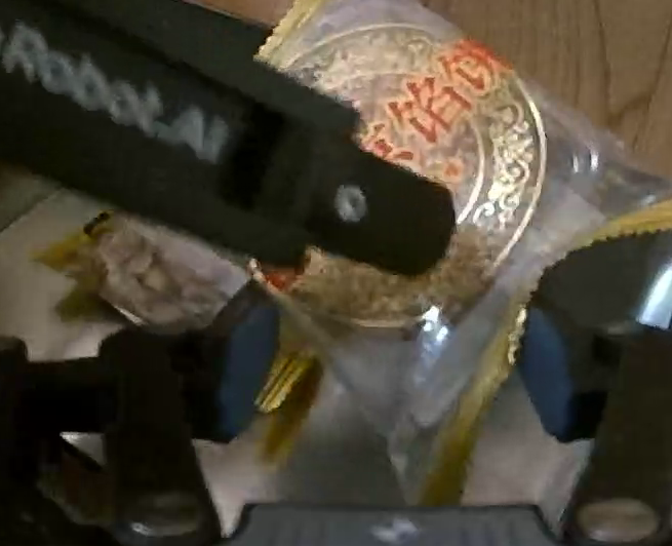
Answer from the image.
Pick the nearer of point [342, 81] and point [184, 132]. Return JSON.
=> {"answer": "point [184, 132]"}
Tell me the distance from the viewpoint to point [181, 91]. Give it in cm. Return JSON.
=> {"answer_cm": 6.3}
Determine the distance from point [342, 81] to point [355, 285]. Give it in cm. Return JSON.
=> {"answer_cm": 4.6}
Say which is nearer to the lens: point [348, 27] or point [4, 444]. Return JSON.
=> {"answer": "point [4, 444]"}
